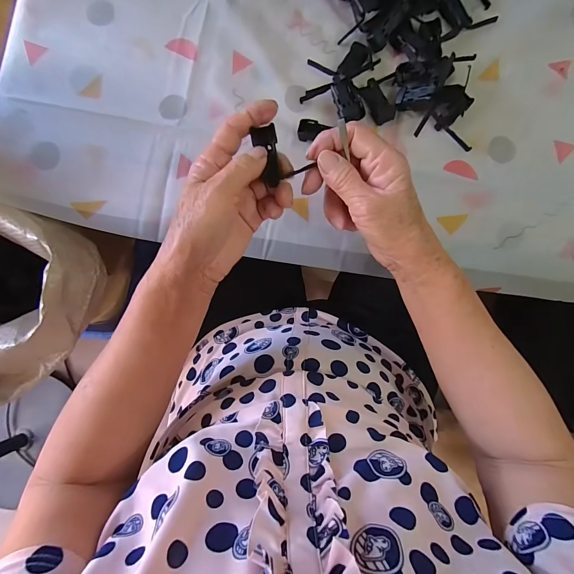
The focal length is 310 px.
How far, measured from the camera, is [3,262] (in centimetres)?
36.3

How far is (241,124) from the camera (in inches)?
9.80

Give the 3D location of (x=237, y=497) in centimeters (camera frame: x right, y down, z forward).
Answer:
(-3.4, 14.6, 21.7)

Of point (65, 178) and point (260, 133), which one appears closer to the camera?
point (260, 133)

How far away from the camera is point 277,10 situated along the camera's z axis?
0.362 m

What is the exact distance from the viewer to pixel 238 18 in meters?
0.357

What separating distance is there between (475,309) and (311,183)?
0.555 feet

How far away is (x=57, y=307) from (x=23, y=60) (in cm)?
28.2

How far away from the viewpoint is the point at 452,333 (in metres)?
0.268

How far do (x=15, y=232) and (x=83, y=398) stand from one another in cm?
19.0

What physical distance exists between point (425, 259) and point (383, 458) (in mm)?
162

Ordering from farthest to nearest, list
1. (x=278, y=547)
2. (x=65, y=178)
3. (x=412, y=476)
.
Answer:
1. (x=65, y=178)
2. (x=412, y=476)
3. (x=278, y=547)

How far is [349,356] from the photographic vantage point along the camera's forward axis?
338 mm

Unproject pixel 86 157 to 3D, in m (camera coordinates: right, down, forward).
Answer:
(-0.222, -0.144, 0.346)

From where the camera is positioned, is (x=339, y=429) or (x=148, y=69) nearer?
(x=339, y=429)

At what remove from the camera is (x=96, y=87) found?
1.156 feet

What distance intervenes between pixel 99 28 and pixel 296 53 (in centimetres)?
22.5

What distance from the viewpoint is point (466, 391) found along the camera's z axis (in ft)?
0.920

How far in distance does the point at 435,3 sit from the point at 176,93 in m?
0.319

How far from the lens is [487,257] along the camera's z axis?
0.353 metres

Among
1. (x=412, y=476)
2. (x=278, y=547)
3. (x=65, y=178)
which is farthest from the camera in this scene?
(x=65, y=178)

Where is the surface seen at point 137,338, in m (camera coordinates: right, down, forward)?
(-0.118, 0.041, 0.247)

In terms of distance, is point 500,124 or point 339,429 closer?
point 339,429
